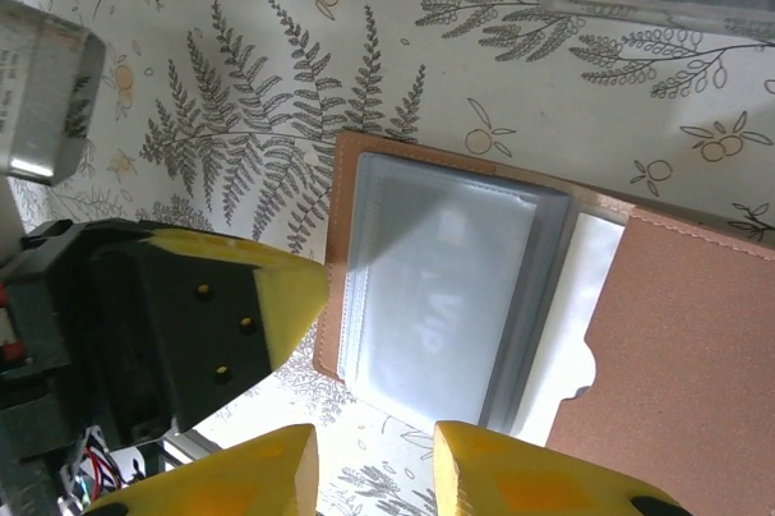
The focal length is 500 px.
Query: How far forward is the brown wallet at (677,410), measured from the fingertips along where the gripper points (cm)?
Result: 3.6 cm more.
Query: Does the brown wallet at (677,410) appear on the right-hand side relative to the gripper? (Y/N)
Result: Y
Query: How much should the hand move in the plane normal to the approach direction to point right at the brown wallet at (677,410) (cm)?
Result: The gripper should go 8.4 cm to the right and 2.5 cm down.
